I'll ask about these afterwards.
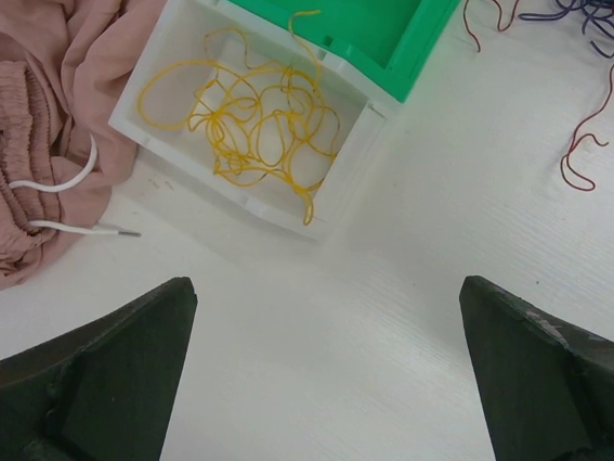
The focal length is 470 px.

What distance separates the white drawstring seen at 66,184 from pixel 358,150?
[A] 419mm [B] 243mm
B
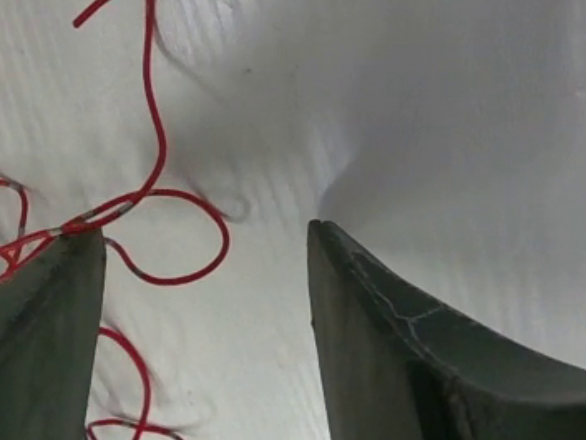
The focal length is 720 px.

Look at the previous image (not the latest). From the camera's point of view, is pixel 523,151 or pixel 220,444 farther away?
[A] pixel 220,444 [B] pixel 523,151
A
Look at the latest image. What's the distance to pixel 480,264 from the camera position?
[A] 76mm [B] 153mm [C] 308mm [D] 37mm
B
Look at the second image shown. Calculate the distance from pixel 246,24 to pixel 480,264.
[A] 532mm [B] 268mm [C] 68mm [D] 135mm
C
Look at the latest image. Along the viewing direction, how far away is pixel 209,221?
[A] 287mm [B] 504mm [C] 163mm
C
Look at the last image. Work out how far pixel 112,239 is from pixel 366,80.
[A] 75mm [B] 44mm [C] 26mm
A
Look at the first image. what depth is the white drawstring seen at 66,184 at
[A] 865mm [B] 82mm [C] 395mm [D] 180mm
C
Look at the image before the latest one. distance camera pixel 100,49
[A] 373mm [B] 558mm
A
